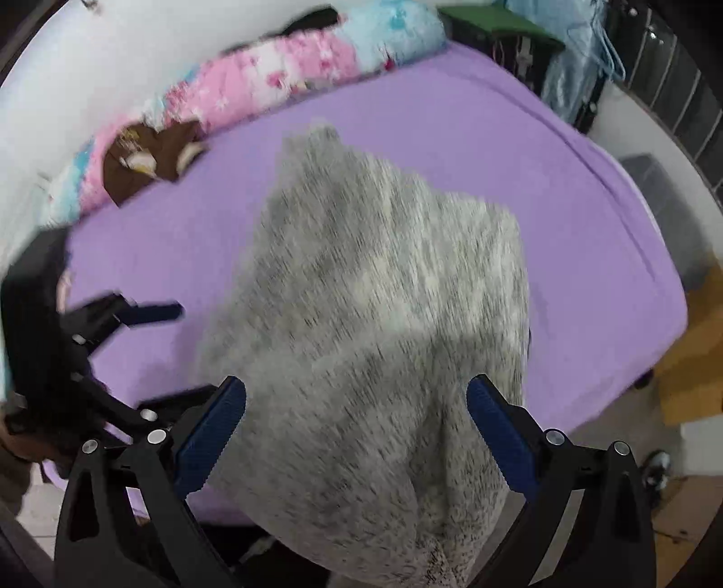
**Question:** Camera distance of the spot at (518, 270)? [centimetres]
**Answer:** 20.2 cm

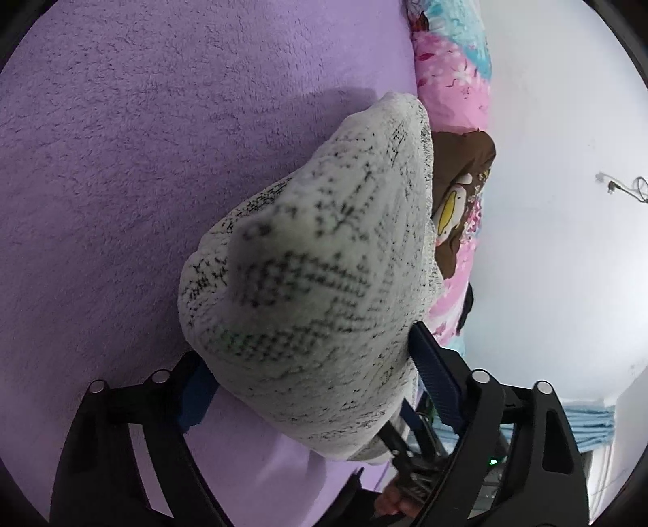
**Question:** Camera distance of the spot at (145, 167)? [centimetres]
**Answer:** 7.2 cm

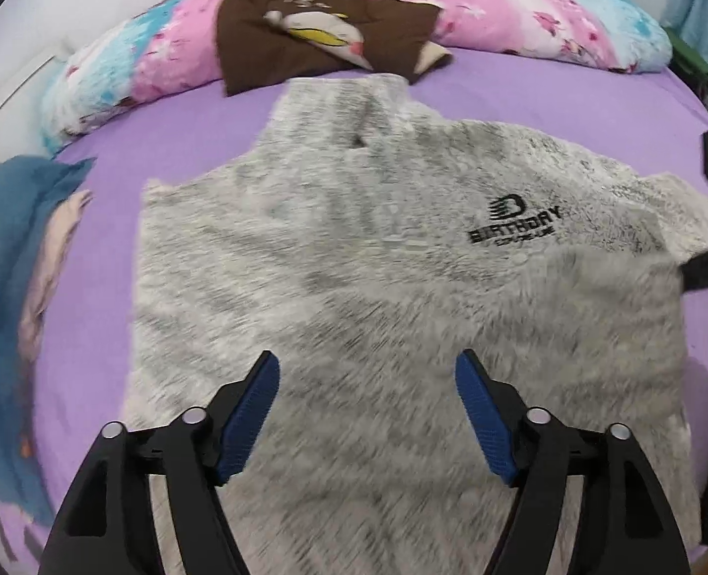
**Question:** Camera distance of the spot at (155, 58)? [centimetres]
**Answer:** 38.1 cm

